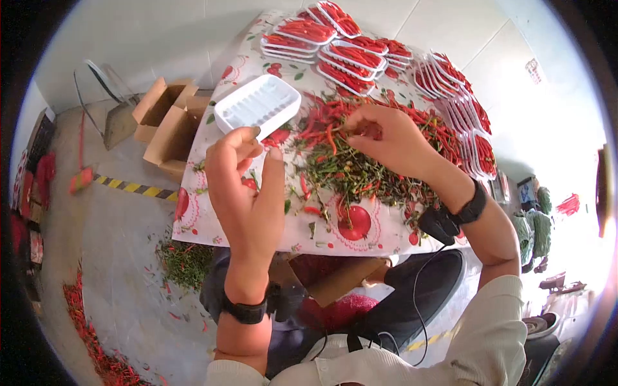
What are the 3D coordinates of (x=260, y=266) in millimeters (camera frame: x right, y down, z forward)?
(-46, 69, 176)

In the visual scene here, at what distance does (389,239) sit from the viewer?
0.320 m

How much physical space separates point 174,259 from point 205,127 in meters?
0.615

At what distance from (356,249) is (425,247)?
0.162 metres

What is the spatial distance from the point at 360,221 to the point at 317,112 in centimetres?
20.8

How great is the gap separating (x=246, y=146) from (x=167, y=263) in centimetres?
74.3

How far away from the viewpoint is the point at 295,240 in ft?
0.927

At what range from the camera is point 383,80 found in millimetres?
439

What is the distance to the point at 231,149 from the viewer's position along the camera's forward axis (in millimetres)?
156

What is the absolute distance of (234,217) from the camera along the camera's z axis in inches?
6.15

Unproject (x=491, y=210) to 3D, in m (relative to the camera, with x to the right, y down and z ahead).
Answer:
(0.233, 0.021, 0.169)

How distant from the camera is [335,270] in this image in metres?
0.648

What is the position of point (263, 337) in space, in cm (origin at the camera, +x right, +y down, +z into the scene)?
(-6.6, 20.9, 22.6)

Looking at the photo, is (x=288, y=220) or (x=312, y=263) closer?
(x=288, y=220)

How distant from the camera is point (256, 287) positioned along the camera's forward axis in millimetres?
184

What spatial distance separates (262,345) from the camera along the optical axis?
0.750 feet

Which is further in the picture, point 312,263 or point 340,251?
point 312,263

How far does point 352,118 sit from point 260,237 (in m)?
0.183

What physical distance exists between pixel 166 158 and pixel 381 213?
0.717 metres

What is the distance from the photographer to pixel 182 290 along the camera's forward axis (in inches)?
23.53
